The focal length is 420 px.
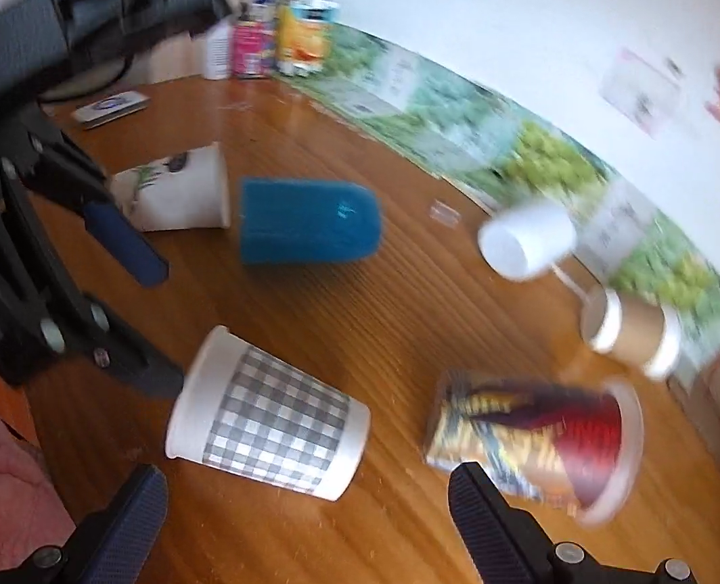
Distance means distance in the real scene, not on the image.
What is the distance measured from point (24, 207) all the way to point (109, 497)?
0.162m

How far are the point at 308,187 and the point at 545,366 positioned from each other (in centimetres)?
22.8

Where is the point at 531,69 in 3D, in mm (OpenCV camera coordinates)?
(207, -268, 417)

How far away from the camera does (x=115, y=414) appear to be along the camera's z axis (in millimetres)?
207

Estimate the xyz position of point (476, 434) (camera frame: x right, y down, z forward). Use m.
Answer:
(0.060, 0.069, 0.194)

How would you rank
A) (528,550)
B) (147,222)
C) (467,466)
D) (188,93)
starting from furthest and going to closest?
(188,93)
(147,222)
(467,466)
(528,550)

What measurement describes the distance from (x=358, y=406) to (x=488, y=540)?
0.114 meters

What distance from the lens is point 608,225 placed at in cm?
41.9

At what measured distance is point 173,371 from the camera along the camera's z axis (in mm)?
136

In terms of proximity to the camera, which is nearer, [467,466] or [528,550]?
[528,550]

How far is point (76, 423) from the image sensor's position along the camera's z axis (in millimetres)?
196

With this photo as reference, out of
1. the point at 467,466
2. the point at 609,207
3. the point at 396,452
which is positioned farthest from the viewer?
the point at 609,207

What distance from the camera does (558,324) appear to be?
13.67 inches

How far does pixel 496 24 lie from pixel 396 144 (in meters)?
0.212

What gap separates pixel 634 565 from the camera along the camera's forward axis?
0.677ft

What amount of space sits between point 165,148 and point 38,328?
1.298 ft

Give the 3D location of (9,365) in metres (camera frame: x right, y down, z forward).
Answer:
(-0.086, 0.015, 0.075)

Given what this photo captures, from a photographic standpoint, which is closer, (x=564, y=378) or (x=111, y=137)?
(x=564, y=378)

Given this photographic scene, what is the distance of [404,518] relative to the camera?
8.14 inches

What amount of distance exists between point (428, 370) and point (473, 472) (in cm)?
17.7

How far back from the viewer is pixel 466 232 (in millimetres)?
402

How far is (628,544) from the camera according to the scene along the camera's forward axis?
0.217 m

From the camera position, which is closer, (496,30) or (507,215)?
(507,215)
